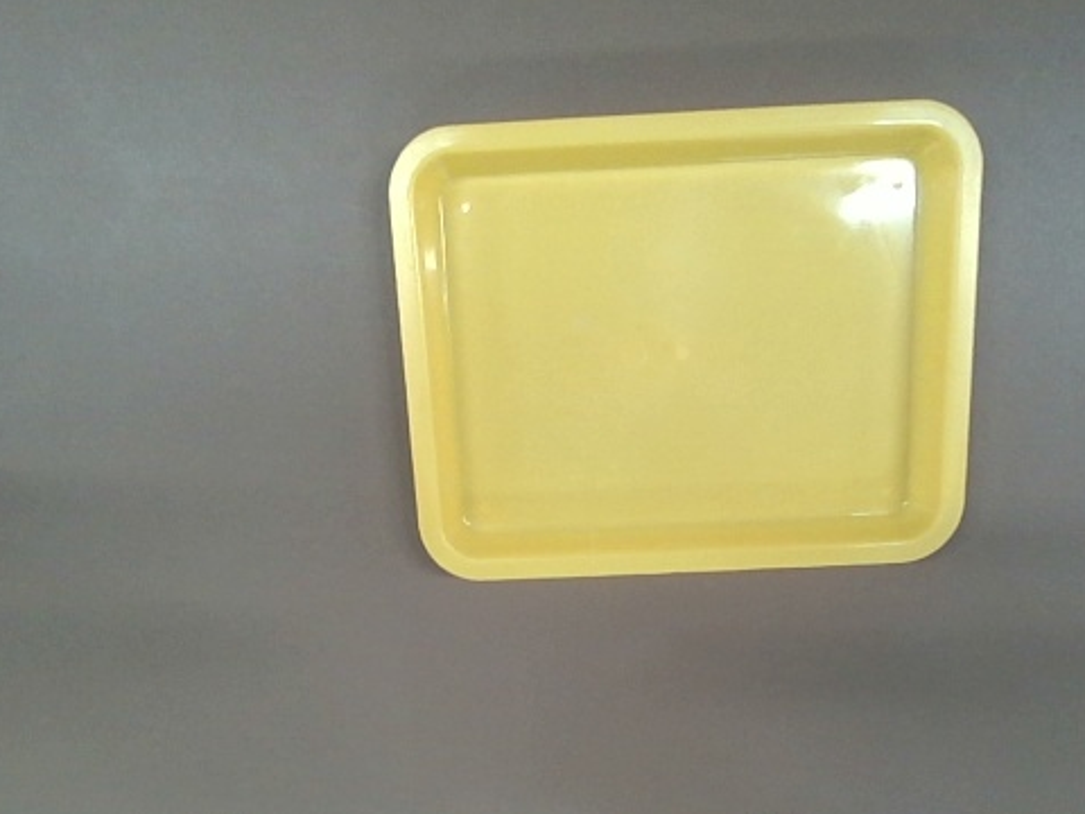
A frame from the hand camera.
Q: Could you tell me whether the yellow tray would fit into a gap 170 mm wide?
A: No
